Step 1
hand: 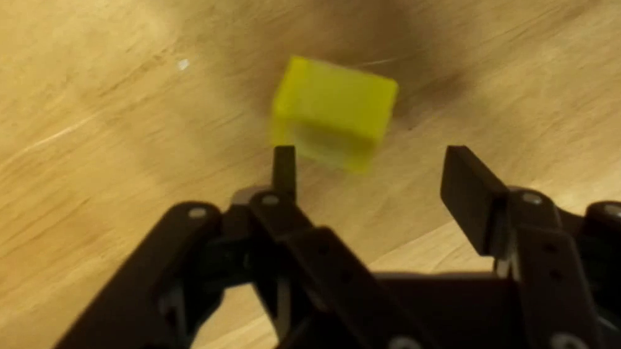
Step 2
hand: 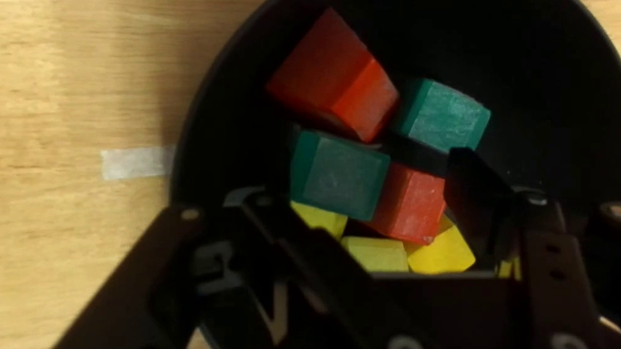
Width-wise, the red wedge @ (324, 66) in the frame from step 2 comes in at 3 centimeters.
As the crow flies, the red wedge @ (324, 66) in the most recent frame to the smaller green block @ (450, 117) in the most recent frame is 5 centimeters.
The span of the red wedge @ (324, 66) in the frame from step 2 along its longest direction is 4 centimeters.
